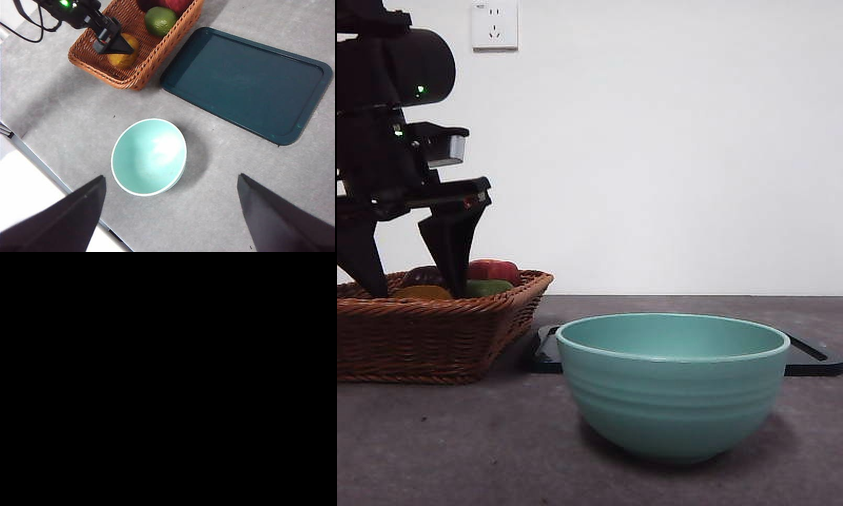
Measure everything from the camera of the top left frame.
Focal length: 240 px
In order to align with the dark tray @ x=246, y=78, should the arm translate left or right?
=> right
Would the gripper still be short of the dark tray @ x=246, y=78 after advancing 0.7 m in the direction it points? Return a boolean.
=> false
